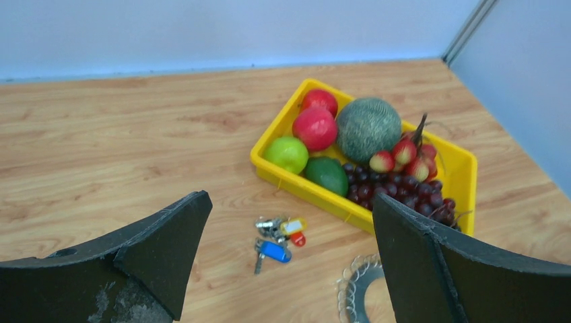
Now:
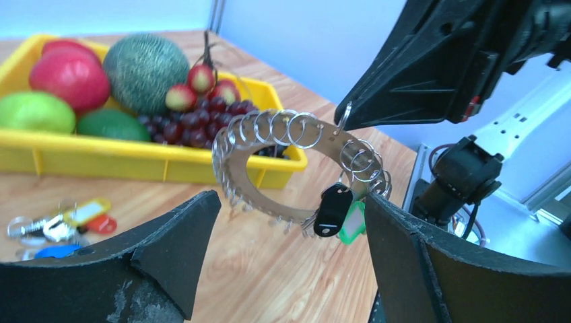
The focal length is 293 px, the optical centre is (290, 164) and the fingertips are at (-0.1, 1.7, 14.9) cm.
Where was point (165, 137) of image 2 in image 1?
[357, 194]
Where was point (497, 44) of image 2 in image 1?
out of view
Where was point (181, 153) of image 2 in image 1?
[362, 213]
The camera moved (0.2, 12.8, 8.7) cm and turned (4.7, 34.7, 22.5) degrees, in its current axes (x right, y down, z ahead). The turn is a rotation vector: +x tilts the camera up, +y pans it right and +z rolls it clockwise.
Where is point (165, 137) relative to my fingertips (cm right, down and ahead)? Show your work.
In image 1: (357, 194)
Lens distortion: small
Corrected for the turn = (357, 194) rotated by (-4.7, -34.7, -22.5) degrees = (190, 227)
Disparity in y = 227 - 137 = 90 px
Pixels from centre = 227 - 164 = 63 px
Depth = (focal length × move down - pixels from centre × move ahead) / disparity = (293 × 12.8 - 63 × 8.7) / 90 = (3750.4 - 548.1) / 90 = 3202.3 / 90 = 35.6 cm
Right of the camera ≈ -15.4 cm
Down from the camera ≈ -3.3 cm
From the fingertips = (right, down, depth) - fingertips = (-15.4, -3.3, 35.6) - (-0.1, 1.7, 14.9) = (-15.3, -5.0, 20.7) cm
Between the fingers? no
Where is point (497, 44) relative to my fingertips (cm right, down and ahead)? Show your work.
In image 1: out of view, so can't triangulate
Depth ≈ 18.0 cm
Right of the camera ≈ 12.9 cm
Down from the camera ≈ -7.5 cm
From the fingertips = (right, down, depth) - fingertips = (12.9, -7.5, 18.0) - (-0.1, 1.7, 14.9) = (13.0, -9.2, 3.1) cm
Between the fingers? no
